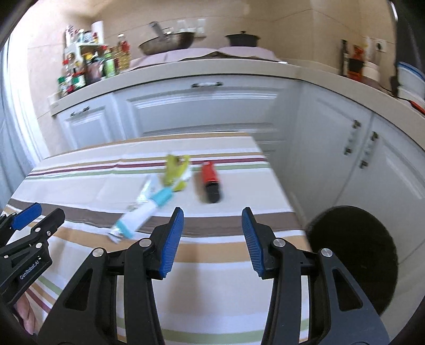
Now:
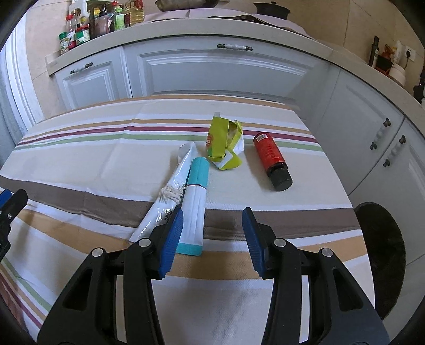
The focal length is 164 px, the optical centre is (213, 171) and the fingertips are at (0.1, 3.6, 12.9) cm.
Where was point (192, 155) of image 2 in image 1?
[152, 183]
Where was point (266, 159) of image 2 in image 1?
[204, 181]
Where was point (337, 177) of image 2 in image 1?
[278, 187]
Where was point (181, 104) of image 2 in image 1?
[156, 145]
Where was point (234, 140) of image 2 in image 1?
[181, 169]
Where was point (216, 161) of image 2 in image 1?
[170, 185]
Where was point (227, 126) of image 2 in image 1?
[174, 161]
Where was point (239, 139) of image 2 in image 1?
[186, 168]
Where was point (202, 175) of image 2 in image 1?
[159, 195]
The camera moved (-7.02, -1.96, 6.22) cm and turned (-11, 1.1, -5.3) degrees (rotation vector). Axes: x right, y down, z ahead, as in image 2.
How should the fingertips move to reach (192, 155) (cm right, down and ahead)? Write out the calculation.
In image 1: (152, 183)
Lens distortion: too large to triangulate
Estimated depth ≈ 16.0 cm
Right of the camera = (x − centre x) × depth ÷ focal length = (192 − 213) × 16.0 ÷ 164 = -2.0 cm
Down from the camera = (y − centre y) × depth ÷ focal length = (155 − 171) × 16.0 ÷ 164 = -1.6 cm
Offset = (right, down, depth) − fingertips = (-2.0, -1.6, 16.0) − (0.1, 3.6, 12.9) = (-2.1, -5.2, 3.1) cm
If I closed now, would that point be between the fingertips? no
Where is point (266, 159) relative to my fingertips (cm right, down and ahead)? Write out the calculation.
In image 1: (204, 181)
Lens distortion: small
Without the rotation = (204, 181) rotated by (11, -1.1, 5.3) degrees = (201, 148)
Shift in x = 201 − 266 = -65 px
Pixels from centre = 201 − 213 = -12 px
Depth = (focal length × move right − pixels from centre × move ahead) ÷ shift = (164 × (-7.02) − (-12) × 6.22) ÷ (-65) = (-1151.28 − (-74.64)) ÷ (-65) = -1076.64 ÷ (-65) = 16.6 cm
Right of the camera ≈ 5.6 cm
Down from the camera ≈ -1.2 cm
Offset = (right, down, depth) − fingertips = (5.6, -1.2, 16.6) − (0.1, 3.6, 12.9) = (5.5, -4.8, 3.7) cm
If I closed now, would that point be between the fingertips? no
